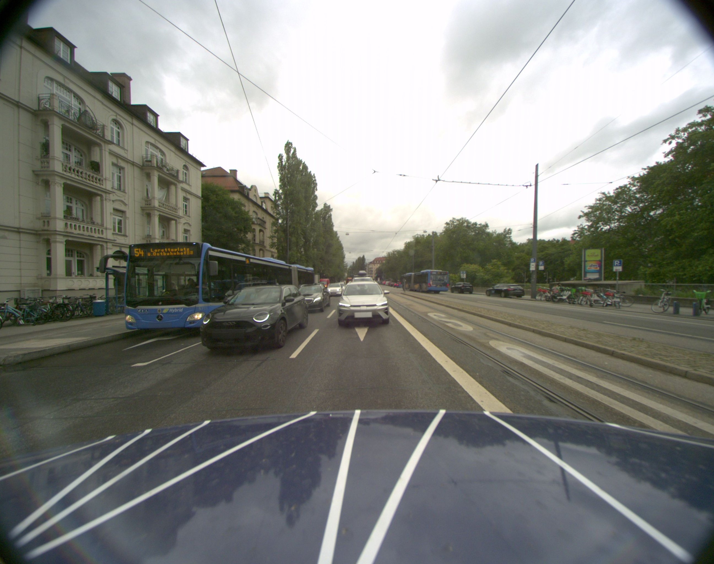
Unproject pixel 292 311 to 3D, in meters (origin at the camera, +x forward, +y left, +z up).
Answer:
(7.28, 1.90, -0.76)

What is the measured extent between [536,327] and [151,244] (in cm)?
2989

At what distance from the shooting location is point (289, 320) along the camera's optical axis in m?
6.84

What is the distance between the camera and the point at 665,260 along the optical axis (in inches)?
1297

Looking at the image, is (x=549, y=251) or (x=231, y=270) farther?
(x=549, y=251)

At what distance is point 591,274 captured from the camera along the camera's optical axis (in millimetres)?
21642

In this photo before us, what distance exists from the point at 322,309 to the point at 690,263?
1740 inches

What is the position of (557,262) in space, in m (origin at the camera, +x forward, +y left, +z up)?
(72.81, -57.77, 6.56)

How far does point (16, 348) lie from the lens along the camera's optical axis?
6.67 m

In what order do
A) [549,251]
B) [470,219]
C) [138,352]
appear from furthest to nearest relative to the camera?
[549,251], [470,219], [138,352]

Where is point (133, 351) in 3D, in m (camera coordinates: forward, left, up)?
(6.69, 6.00, -1.77)

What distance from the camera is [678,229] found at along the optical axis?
1175 inches

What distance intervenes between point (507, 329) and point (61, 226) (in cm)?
2568

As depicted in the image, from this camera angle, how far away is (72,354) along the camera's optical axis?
637 centimetres

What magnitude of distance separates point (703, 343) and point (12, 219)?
101ft

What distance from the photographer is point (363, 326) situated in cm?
908

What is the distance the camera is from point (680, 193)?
3489cm

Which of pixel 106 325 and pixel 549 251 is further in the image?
pixel 549 251

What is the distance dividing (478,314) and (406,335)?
4.85m

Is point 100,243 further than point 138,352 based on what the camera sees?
Yes

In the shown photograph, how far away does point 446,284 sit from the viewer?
29133 millimetres

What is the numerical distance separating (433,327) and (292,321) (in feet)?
15.3

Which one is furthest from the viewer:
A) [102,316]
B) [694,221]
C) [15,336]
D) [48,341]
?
[694,221]
